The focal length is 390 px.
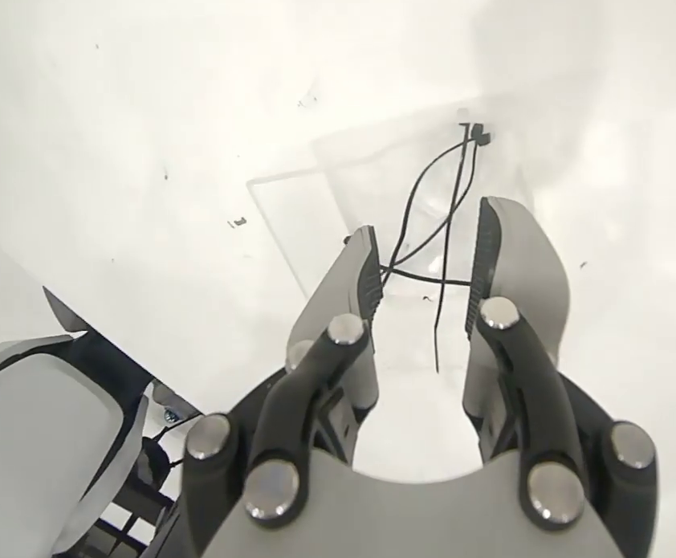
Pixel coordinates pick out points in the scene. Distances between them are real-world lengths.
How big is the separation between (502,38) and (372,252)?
8.1cm

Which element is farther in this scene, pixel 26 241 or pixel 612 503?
pixel 26 241

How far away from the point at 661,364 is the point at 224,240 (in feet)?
0.736

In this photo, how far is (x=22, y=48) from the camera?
0.198 metres

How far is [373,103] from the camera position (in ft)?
0.458

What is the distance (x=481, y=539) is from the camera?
0.056 m

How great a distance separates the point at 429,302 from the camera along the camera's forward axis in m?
0.186

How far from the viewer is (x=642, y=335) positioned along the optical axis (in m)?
0.149

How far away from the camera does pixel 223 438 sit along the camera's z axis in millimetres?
78

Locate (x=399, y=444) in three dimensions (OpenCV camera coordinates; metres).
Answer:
(0.046, 0.115, 0.274)

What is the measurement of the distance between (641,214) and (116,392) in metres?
0.598

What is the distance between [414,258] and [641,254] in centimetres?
9.2

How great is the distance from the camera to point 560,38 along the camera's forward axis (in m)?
0.101

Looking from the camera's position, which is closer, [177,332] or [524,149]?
[524,149]

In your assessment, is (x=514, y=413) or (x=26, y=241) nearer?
(x=514, y=413)

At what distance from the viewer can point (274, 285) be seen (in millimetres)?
224

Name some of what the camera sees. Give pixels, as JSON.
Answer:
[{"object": "zip tie", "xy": [457, 183]}]

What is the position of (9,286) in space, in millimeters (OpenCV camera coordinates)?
(-1421, 32, 1882)
